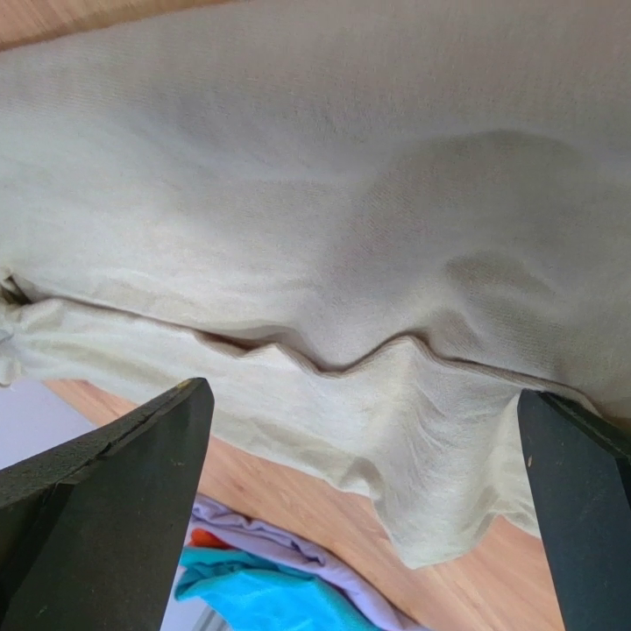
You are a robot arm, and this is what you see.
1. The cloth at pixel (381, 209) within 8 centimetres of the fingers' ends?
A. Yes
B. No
A
